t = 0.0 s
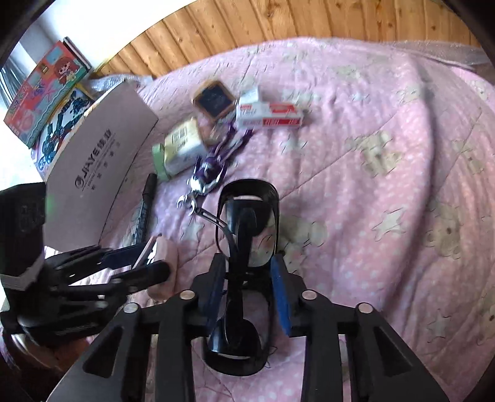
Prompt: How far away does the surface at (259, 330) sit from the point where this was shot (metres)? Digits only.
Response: 0.120

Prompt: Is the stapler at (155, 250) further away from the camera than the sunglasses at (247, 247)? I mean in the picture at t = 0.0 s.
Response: yes

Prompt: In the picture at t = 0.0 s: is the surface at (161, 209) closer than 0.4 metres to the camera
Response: yes

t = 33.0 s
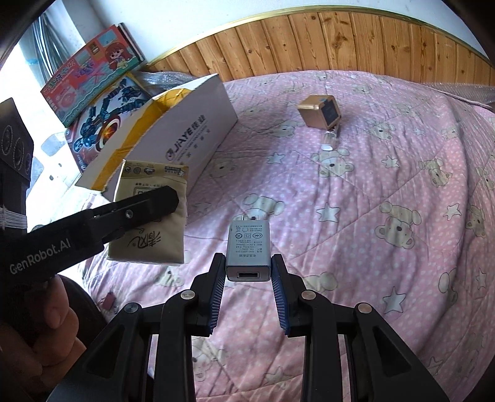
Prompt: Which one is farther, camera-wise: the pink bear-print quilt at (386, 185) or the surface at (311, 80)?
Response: surface at (311, 80)

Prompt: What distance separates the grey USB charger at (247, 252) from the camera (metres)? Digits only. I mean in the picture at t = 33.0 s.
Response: 0.119

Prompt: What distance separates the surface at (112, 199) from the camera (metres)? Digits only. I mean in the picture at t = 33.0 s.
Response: 0.180

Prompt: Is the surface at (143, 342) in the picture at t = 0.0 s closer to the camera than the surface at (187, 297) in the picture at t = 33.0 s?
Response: yes

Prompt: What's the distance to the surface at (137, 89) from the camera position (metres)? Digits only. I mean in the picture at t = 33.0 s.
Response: 0.593

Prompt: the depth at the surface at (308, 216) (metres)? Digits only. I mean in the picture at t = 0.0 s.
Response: 0.148

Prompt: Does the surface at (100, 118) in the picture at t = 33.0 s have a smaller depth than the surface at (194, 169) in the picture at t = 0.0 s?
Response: no

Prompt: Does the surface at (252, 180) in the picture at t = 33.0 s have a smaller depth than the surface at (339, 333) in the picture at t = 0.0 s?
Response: no

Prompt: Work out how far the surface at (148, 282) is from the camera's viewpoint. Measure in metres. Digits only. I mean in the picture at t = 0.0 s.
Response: 0.126

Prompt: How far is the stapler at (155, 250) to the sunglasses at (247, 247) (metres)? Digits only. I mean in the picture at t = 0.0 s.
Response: 0.091

